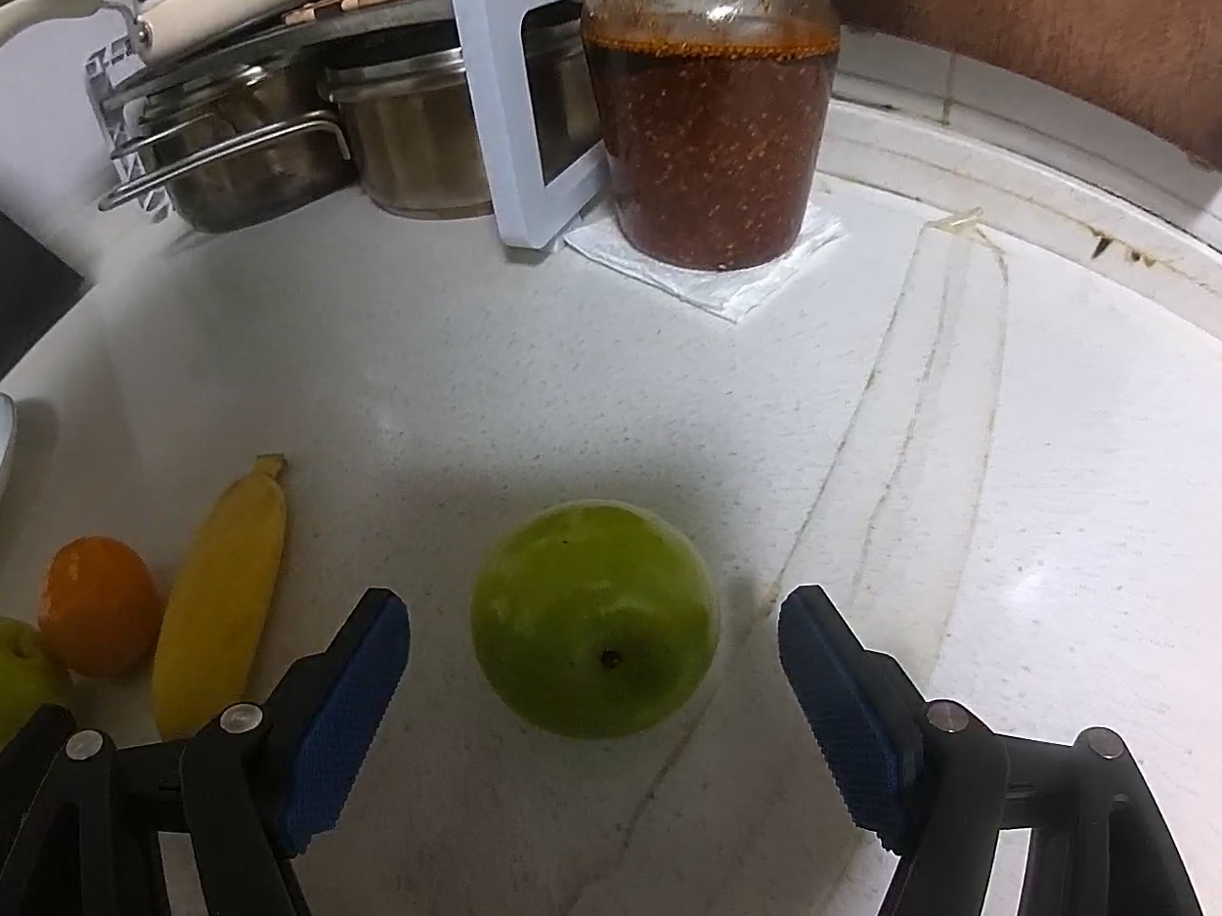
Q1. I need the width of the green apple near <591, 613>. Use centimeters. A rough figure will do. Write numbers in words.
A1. Five centimetres

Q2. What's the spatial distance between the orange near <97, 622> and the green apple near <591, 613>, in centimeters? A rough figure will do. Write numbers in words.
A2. Fifteen centimetres

